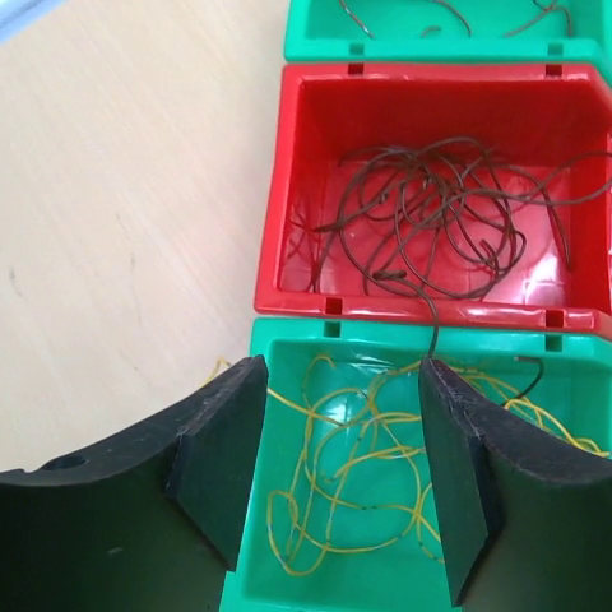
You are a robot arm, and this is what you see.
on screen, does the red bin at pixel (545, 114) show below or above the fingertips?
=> above
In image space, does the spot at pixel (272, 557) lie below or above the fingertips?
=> below
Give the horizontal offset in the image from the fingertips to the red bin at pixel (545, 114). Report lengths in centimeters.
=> 9.6 centimeters to the right
